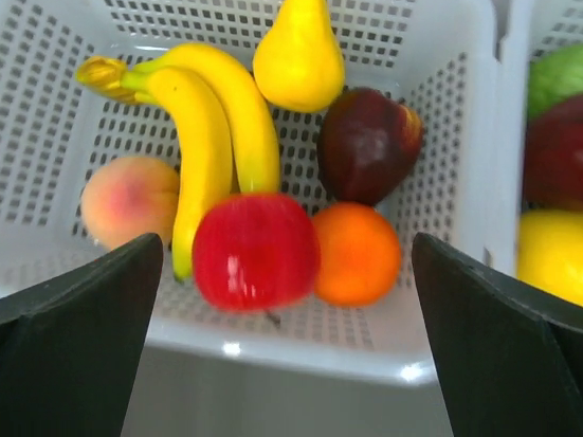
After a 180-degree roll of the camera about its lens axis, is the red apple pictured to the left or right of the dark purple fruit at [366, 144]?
right
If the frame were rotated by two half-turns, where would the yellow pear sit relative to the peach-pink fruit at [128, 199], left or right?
right
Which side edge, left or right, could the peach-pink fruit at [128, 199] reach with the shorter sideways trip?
left
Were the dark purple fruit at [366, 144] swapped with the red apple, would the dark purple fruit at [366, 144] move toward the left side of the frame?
yes
